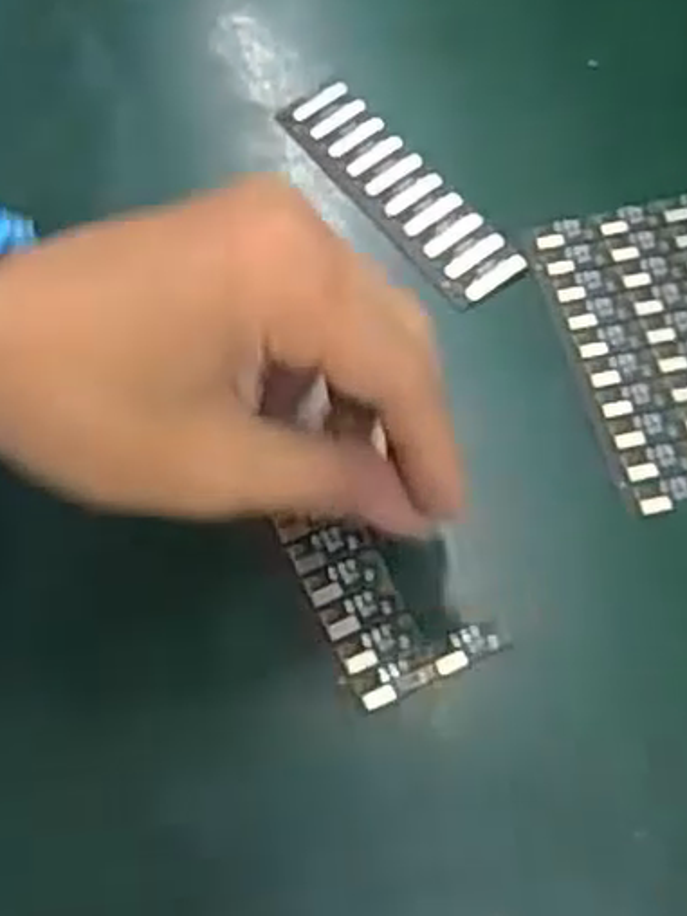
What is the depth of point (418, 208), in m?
0.380
